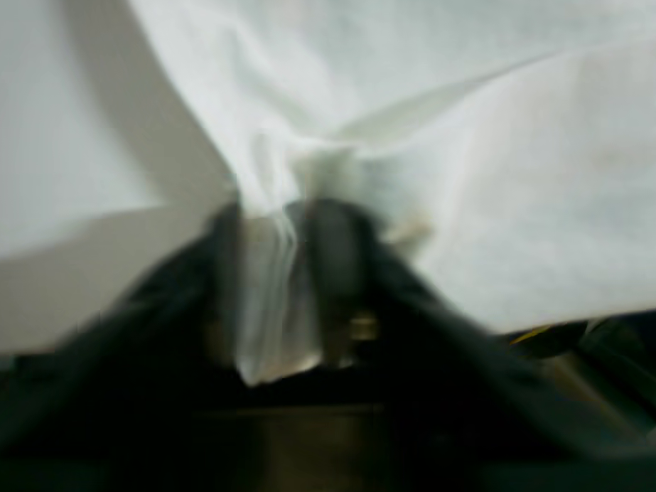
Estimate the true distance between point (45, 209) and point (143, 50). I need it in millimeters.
About 59 mm.

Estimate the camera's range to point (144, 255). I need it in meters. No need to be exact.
Roughly 0.12 m.

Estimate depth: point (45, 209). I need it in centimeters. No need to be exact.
Around 11 cm.

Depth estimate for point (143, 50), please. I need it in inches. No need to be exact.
Close to 4 in.

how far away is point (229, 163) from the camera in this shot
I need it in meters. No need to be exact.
The depth is 0.10 m.

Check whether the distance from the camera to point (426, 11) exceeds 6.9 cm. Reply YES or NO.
YES

